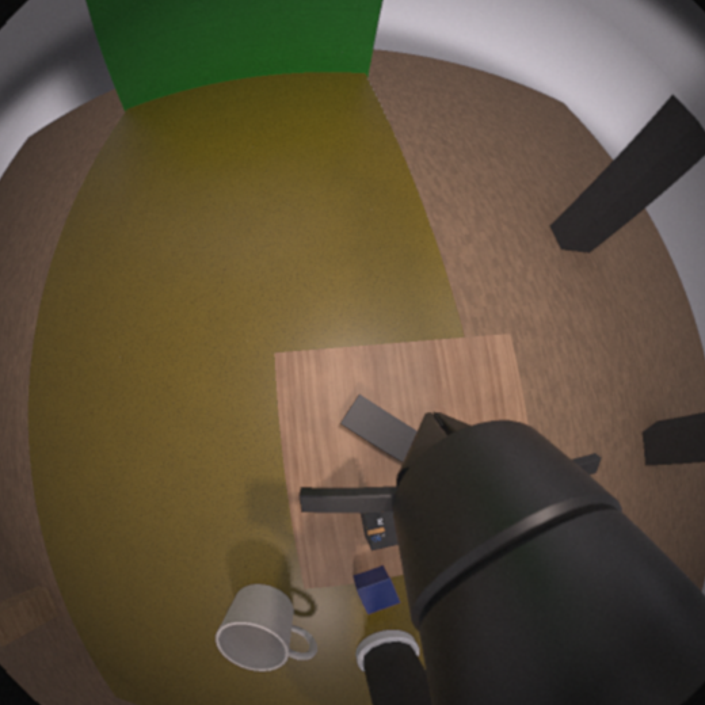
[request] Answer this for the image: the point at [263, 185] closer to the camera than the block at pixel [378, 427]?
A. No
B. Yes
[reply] A
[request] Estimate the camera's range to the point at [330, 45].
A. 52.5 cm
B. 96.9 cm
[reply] A
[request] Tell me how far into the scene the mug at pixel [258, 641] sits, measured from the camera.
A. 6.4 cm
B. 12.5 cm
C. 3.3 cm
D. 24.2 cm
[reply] D
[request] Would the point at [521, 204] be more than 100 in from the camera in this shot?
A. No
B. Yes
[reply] A
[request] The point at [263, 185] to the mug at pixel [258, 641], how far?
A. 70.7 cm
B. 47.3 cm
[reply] A
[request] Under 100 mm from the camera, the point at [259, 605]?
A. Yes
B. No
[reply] B
